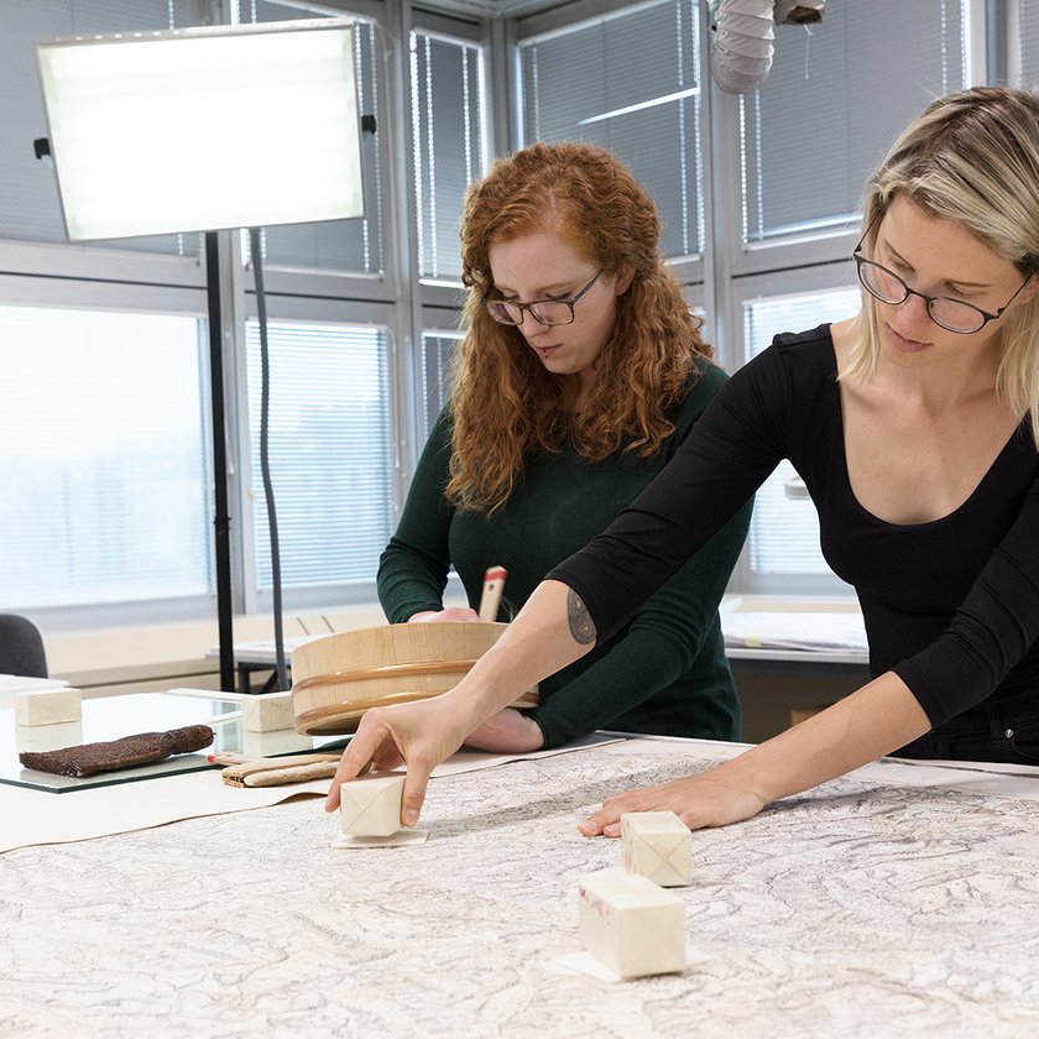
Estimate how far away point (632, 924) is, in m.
0.754
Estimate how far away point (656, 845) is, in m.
0.953
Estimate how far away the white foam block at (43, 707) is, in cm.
175.1
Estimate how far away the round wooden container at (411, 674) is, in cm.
146.5
